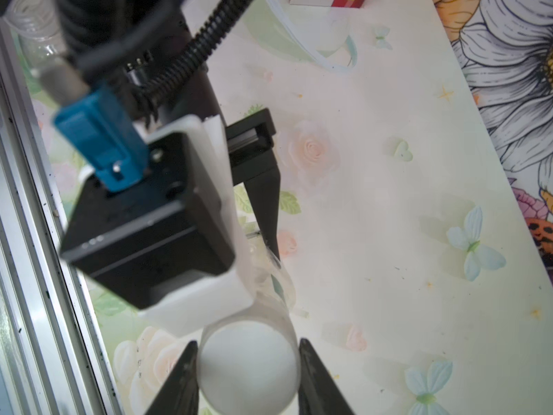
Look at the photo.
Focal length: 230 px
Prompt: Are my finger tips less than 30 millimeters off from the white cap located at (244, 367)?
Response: yep

